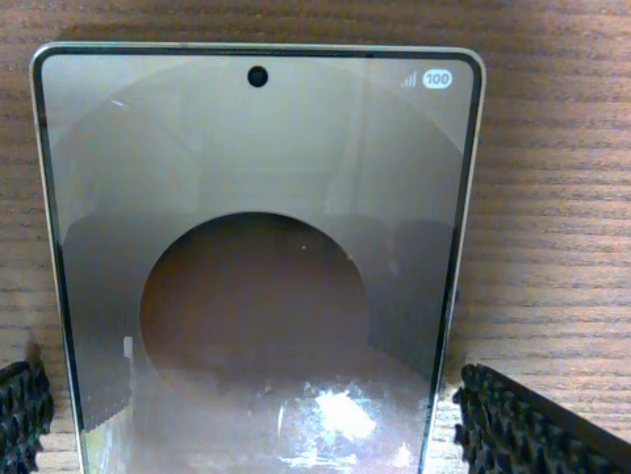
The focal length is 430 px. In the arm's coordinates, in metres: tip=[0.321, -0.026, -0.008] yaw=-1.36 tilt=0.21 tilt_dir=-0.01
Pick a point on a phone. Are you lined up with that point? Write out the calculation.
Phone: pixel (259, 165)
Spot straight below the gripper: (257, 389)
Gap right in the image ≈ -0.001 m
Gap up in the image ≈ 0.049 m
Image right, in the arm's axes = (cos(yaw), sin(yaw)) = (cos(-1.36), sin(-1.36)) = (0.209, -0.978)
Image up, in the arm's axes = (-sin(yaw), cos(yaw)) = (0.978, 0.209)
Move = gap right · image right + gap up · image up = -0.001 · (0.209, -0.978) + 0.049 · (0.978, 0.209) = (0.048, 0.011) m
Target = tip + move = (0.321, -0.026) + (0.048, 0.011) = (0.369, -0.015) m
Distance to move = √(0.048² + 0.011²) = 0.049 m
Lined up (within 0.02 m)? 0.049 ≥ 0.02, so no
